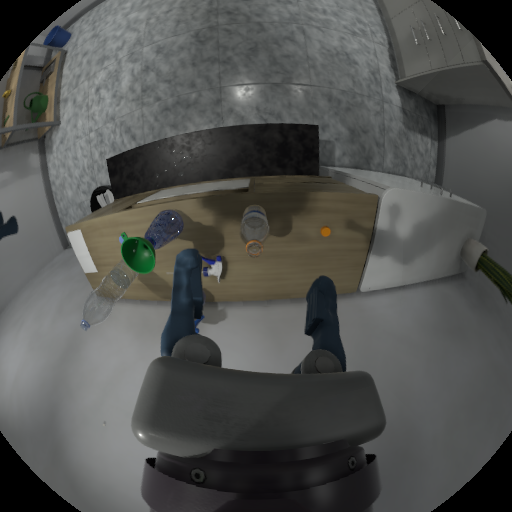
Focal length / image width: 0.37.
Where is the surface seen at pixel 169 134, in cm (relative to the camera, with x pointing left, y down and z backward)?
(60.3, -84.8, -101.4)

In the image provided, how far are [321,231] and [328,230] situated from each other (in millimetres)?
22

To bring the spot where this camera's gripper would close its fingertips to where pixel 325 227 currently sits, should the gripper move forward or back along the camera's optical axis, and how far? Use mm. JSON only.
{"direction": "forward", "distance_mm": 404}

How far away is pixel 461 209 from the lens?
1.498 feet

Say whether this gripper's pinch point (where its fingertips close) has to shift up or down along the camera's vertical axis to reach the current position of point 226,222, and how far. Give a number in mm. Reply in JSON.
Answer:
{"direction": "up", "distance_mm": 110}

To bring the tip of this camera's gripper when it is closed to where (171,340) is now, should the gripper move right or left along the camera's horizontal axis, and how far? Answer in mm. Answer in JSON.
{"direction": "left", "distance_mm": 33}

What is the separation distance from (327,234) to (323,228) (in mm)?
24

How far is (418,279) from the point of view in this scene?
0.647 meters

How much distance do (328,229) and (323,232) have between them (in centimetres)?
1.8

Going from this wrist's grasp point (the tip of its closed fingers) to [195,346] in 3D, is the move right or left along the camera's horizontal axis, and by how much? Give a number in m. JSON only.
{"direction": "left", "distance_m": 0.023}

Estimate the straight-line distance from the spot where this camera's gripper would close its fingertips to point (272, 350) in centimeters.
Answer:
47.0

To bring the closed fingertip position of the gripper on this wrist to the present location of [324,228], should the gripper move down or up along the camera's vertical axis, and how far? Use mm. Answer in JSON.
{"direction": "up", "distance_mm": 95}

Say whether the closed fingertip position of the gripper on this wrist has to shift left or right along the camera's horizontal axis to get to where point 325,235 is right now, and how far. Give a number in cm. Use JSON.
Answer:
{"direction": "right", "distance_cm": 20.9}

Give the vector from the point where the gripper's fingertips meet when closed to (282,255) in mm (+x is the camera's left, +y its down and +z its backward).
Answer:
(-83, -15, -465)

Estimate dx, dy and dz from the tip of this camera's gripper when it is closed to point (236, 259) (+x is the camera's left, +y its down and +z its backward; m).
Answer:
(0.063, -0.002, -0.472)

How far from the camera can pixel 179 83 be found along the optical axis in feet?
2.674

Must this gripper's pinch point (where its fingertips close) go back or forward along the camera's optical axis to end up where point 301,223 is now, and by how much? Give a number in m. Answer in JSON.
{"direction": "forward", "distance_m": 0.410}

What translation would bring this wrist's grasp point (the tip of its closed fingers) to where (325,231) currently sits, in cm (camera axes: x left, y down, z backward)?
(-20.7, -8.6, -40.8)

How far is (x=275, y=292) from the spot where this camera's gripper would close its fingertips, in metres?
0.561

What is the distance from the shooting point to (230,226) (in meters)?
0.537
